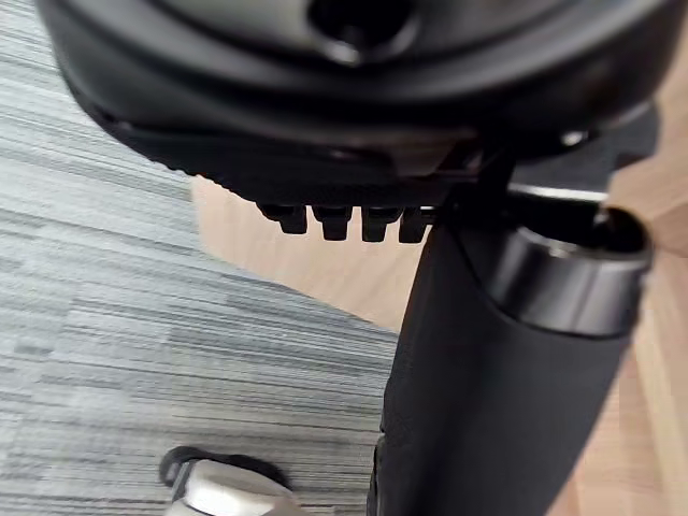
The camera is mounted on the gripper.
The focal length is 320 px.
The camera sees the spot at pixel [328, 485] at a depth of 549 millimeters.
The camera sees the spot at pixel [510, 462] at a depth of 54 millimeters.
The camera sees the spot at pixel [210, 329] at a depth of 576 millimeters.
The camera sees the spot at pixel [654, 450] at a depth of 252 millimeters.
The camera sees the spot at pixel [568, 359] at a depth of 45 millimeters.
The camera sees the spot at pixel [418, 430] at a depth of 63 millimeters.
